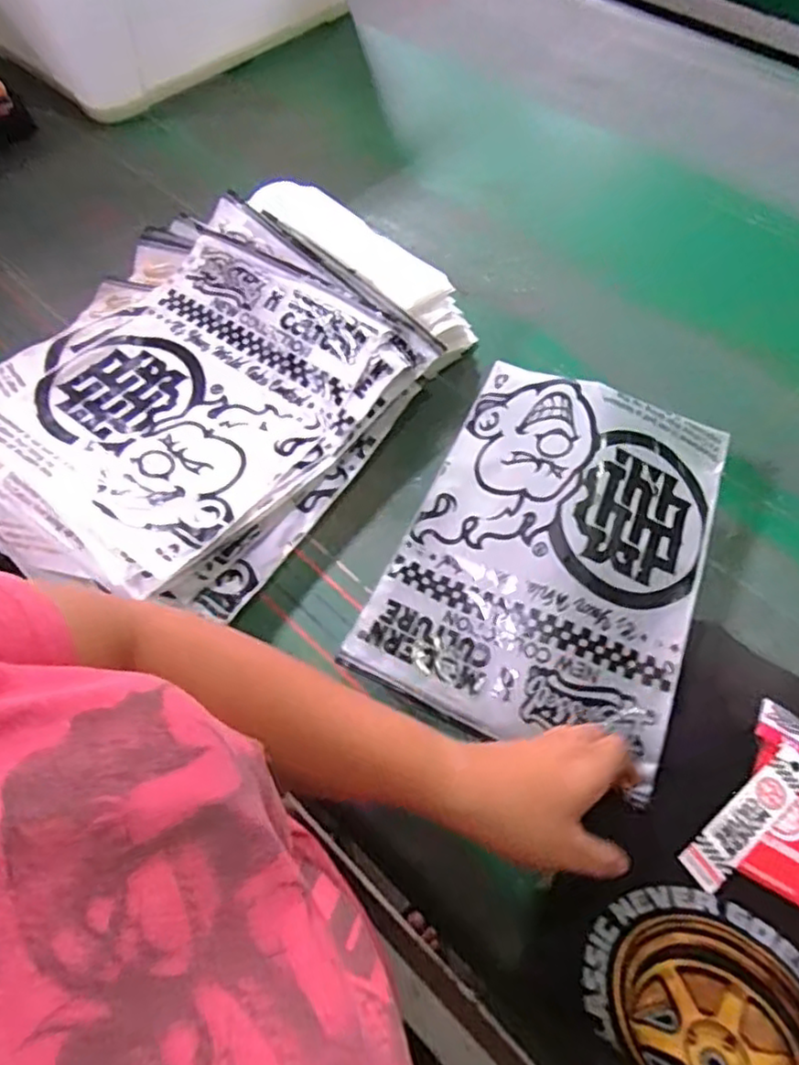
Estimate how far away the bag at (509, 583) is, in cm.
54.4
